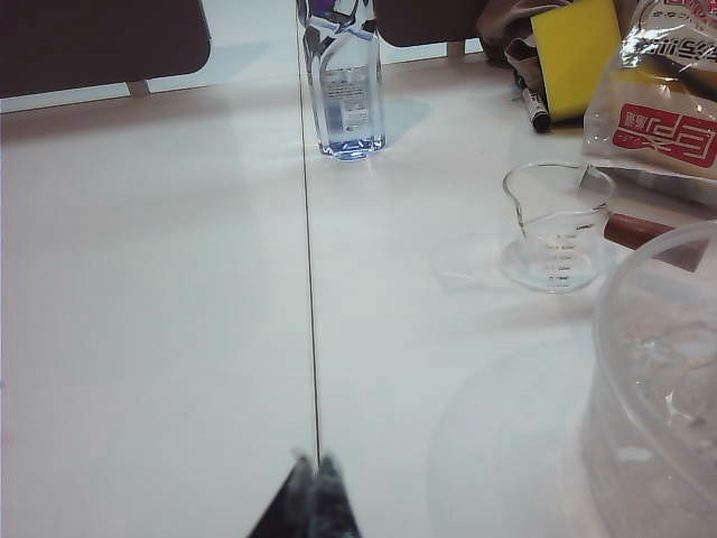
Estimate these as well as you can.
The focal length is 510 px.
If a tool sweeps the marker at (536, 109) rightward in the camera image, does the marker at (536, 109) get closer to the bottle at (340, 34)?
No.
Does moving the marker at (536, 109) to the image centre require increasing its x-coordinate?
No.
